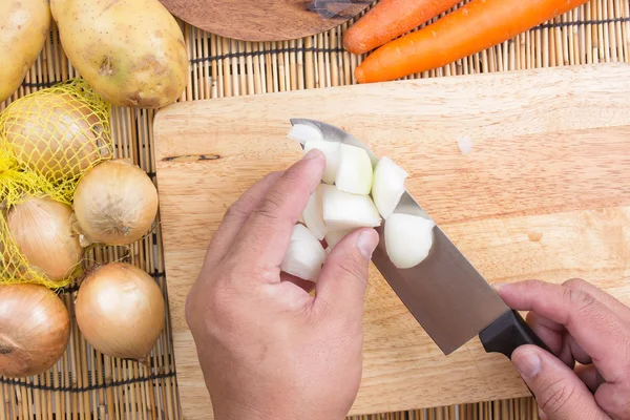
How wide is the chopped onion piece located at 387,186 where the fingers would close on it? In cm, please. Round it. ~2 cm
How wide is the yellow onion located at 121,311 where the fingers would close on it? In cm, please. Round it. ~6 cm
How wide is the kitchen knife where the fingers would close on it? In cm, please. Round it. ~5 cm
